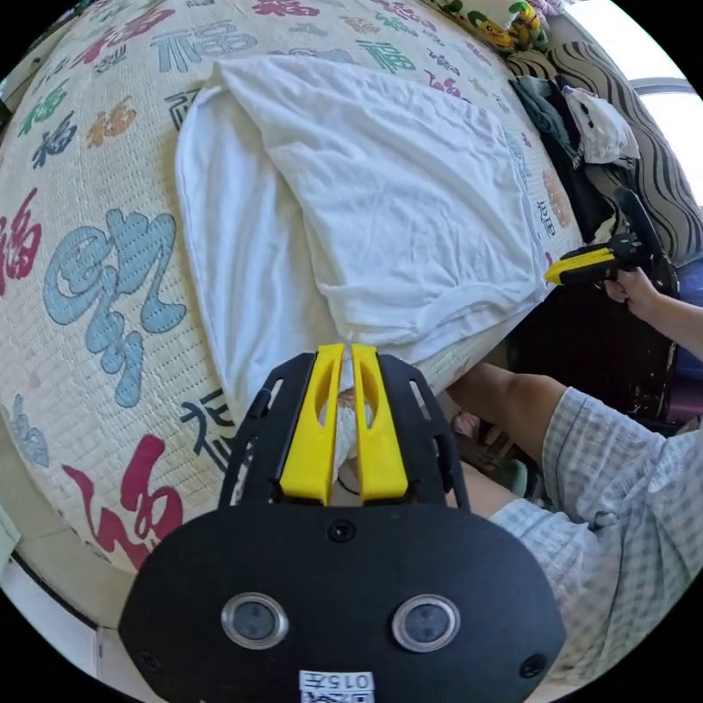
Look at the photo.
> Give the depth of the spot at pixel 205,484 relative to the camera. No need to be exact. Don't use digits.
one hundred sixty-five millimetres
> camera to the spot at pixel 273,468 distance pls
No need to be exact. Don't use digits.
sixty-five millimetres
> Checking: how far is the spot at pixel 371,159 from my camera right now? No need to be exact. Don't use digits.
two hundred five millimetres
